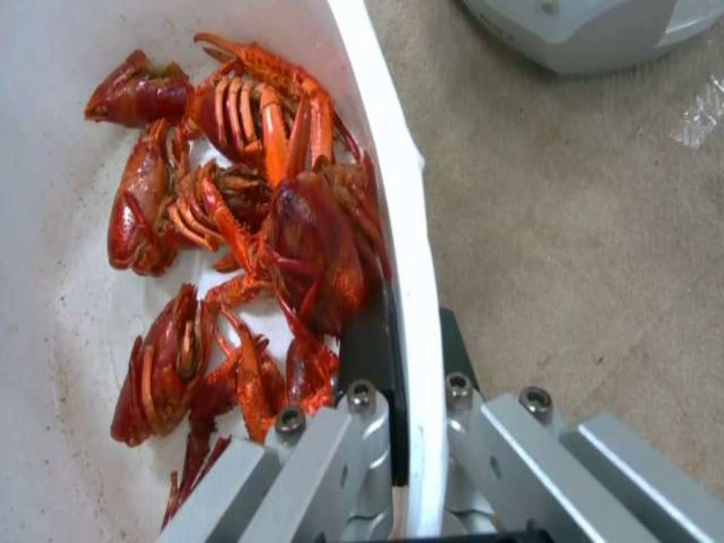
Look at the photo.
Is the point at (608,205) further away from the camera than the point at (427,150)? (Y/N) N.
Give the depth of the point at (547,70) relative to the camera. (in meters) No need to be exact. 0.68 m or so.
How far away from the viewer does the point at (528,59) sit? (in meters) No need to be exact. 0.69 m from the camera.
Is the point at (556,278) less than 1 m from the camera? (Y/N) Y.
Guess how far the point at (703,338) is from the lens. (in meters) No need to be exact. Approximately 0.59 m.
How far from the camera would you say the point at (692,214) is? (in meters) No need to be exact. It's roughly 0.60 m from the lens.
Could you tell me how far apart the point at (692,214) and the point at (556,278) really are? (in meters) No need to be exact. The distance is about 0.22 m.
